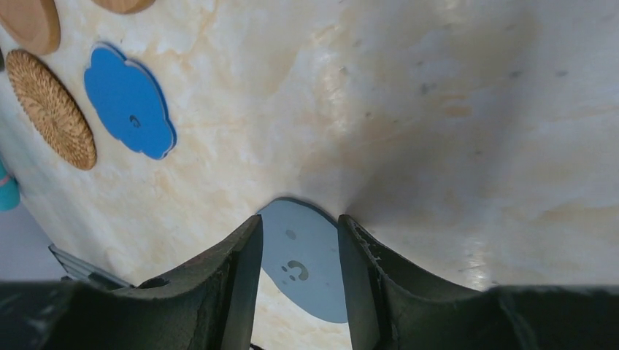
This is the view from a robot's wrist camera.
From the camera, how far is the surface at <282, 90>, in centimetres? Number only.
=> 13
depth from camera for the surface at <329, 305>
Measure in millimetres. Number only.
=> 191
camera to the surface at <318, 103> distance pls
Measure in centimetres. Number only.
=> 13
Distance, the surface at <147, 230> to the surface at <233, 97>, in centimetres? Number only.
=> 21
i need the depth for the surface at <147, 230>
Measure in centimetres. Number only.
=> 30
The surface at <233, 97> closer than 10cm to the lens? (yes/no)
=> No
